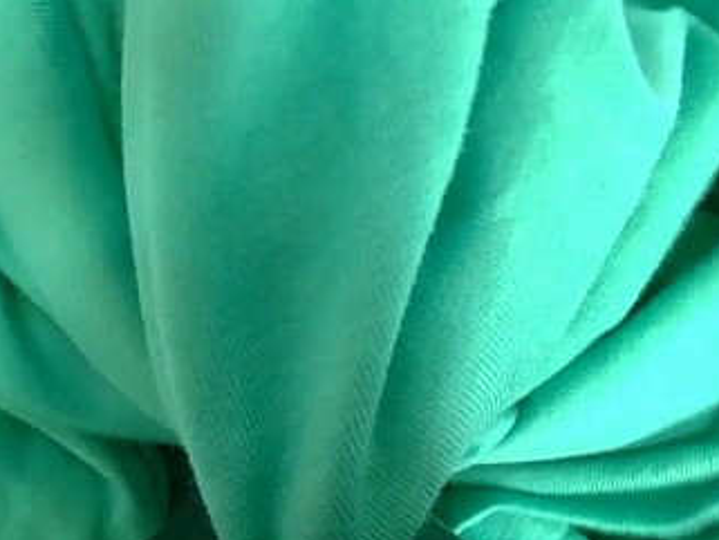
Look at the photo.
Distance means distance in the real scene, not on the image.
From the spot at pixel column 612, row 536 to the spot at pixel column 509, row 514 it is 1.0 inches.
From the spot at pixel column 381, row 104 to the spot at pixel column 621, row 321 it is 2.1 inches.
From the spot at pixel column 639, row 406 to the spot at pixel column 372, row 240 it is 2.2 inches.
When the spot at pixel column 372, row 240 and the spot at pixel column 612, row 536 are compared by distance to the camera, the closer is the spot at pixel column 372, row 240.
